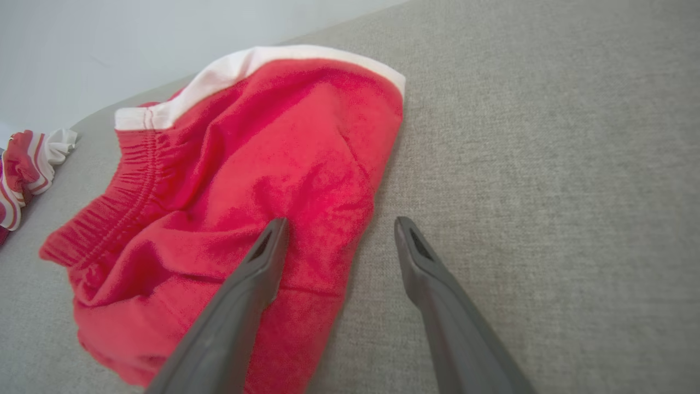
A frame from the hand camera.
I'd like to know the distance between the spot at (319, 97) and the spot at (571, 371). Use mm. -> Approximately 136 mm
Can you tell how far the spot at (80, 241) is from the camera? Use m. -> Approximately 0.119 m
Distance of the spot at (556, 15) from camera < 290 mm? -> Yes
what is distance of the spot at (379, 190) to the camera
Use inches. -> Approximately 4.8 in
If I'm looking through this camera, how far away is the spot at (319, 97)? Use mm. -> Approximately 122 mm
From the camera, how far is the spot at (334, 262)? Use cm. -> Approximately 10.4 cm
